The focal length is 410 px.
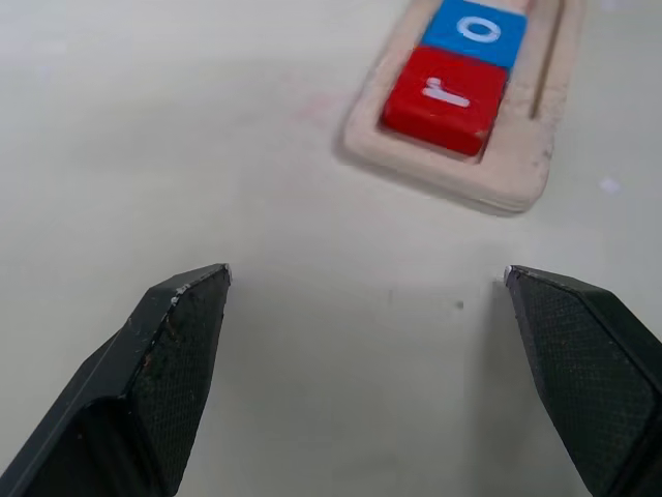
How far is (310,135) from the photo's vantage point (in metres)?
0.121

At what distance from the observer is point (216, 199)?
0.110 meters

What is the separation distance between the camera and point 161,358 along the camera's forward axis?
0.213 ft

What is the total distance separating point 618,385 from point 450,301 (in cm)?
4.1

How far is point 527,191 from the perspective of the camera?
4.40 inches

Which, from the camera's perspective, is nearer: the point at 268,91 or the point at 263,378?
the point at 263,378

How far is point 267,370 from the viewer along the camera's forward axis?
8.8cm

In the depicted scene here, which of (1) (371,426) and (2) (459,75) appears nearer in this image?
(1) (371,426)

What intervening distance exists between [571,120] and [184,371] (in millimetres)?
134

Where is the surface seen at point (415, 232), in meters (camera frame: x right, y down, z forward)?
(0.022, -0.005, 0.107)

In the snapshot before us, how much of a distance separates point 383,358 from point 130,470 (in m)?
0.053

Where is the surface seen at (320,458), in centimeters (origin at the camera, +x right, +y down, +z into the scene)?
(-0.2, 4.1, 8.1)

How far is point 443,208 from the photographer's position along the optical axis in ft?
0.365

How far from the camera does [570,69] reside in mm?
138

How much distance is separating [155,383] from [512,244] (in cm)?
9.0

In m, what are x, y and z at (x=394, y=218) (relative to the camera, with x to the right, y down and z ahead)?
(0.017, -0.008, 0.109)

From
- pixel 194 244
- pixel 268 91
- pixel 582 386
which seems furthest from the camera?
pixel 268 91

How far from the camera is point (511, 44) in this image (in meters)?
0.132

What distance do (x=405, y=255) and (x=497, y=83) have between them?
63 mm

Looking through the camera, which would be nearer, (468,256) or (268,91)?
(468,256)

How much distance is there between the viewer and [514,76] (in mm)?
132

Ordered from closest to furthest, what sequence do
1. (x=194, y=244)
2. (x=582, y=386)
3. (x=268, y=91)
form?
(x=582, y=386) → (x=194, y=244) → (x=268, y=91)
